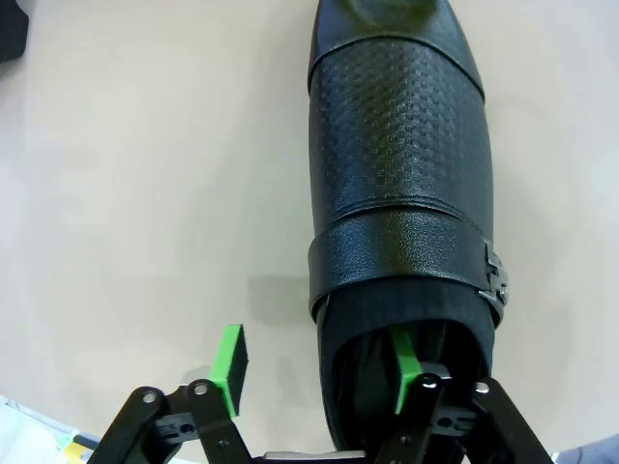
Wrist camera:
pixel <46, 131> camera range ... 0.199 metres
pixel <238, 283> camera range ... 0.207 metres
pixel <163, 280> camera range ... 0.213 metres
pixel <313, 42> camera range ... 0.144 metres
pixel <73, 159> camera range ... 0.201 metres
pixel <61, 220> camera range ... 0.213 metres
